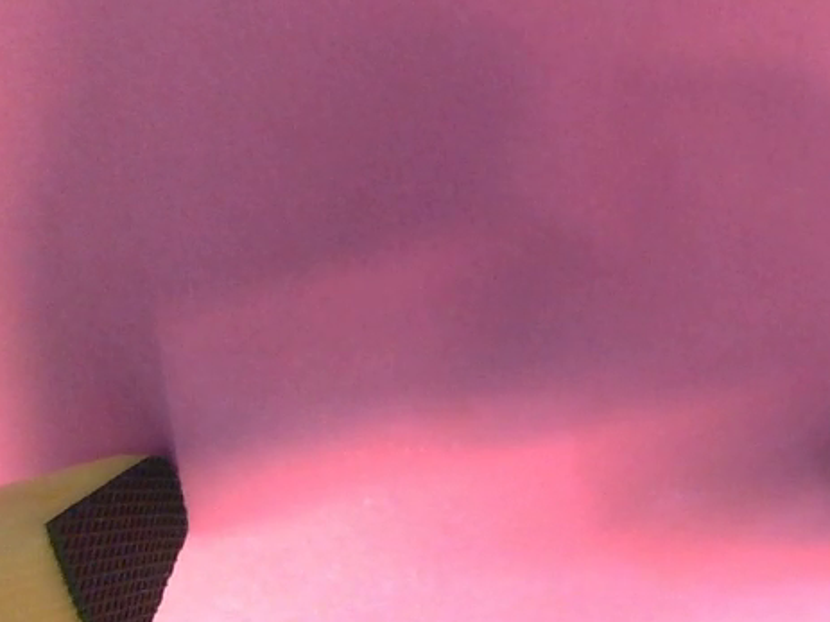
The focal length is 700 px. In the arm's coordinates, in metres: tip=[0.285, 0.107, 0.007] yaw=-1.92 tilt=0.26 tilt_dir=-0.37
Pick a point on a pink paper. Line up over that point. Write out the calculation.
Pink paper: at (499, 153)
Spot straight below the gripper: (511, 482)
Offset right in the image ≈ -0.001 m
Offset up in the image ≈ 0.046 m
Image right, in the arm's axes = (cos(yaw), sin(yaw)) = (cos(-1.92), sin(-1.92)) = (-0.342, -0.940)
Image up, in the arm's axes = (-sin(yaw), cos(yaw)) = (0.940, -0.342)
Move = offset right · image right + offset up · image up = -0.001 · (-0.342, -0.940) + 0.046 · (0.940, -0.342) = (0.044, -0.015) m
Target = tip + move = (0.285, 0.107) + (0.044, -0.015) = (0.329, 0.092) m
Distance to move = √(0.044² + (-0.015)²) = 0.046 m
Lined up already (within 0.02 m)? 0.046 ≥ 0.02, so no
